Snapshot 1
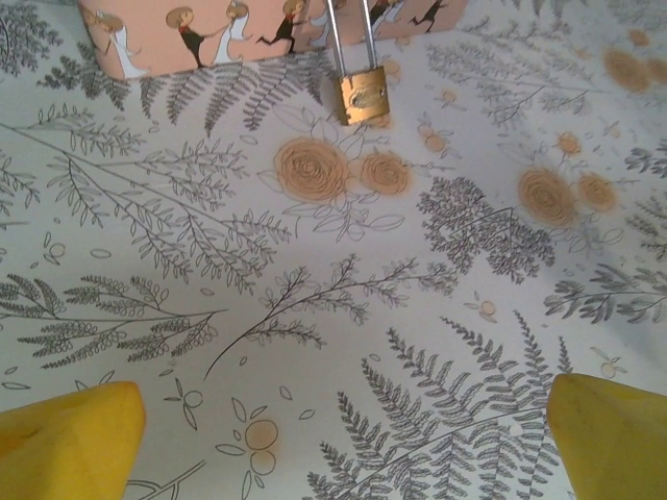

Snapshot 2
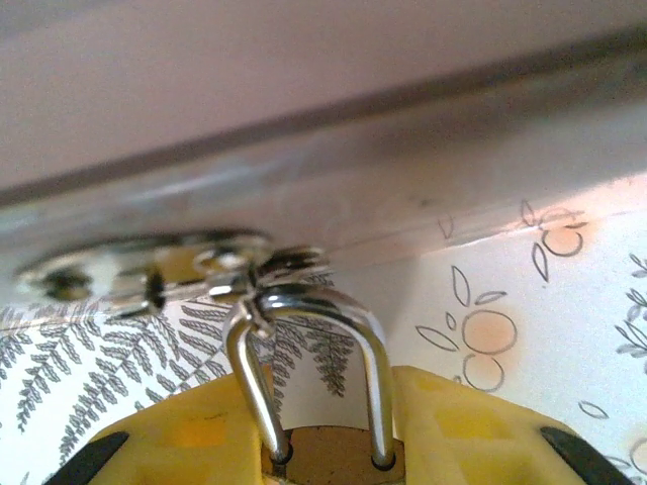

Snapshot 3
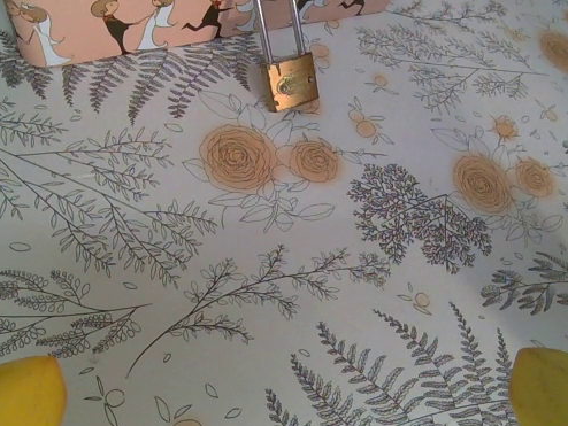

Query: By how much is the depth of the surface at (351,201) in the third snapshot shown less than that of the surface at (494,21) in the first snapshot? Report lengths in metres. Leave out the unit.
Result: 0.072
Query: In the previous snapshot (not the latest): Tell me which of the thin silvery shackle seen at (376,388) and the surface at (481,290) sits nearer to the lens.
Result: thin silvery shackle seen at (376,388)
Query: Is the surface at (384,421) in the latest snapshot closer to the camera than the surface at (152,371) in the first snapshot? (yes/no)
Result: no
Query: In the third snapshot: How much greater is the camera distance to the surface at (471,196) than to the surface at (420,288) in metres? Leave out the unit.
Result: 0.037
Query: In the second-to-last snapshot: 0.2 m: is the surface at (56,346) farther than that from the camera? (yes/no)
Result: no
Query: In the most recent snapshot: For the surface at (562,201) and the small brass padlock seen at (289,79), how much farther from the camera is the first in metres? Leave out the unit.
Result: 0.044
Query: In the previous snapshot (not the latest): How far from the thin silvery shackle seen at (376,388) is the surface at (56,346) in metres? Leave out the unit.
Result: 0.104
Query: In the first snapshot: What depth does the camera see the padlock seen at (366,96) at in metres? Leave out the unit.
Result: 0.222
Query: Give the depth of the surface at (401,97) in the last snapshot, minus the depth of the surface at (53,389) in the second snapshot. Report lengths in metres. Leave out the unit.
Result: 0.164
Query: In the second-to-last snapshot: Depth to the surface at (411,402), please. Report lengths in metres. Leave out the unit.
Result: 0.073
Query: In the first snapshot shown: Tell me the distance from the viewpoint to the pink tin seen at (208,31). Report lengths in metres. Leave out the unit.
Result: 0.203
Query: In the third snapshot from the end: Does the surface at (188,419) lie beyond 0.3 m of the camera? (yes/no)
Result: no
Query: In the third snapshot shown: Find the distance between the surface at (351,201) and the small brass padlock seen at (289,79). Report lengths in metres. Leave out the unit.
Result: 0.073
